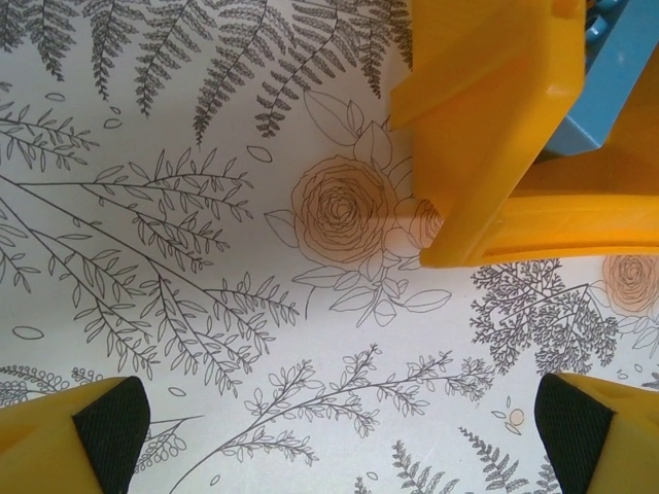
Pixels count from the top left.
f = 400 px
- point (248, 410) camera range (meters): 0.139
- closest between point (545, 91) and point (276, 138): point (545, 91)
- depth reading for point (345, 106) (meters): 0.147
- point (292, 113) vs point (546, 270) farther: point (546, 270)
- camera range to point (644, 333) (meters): 0.192
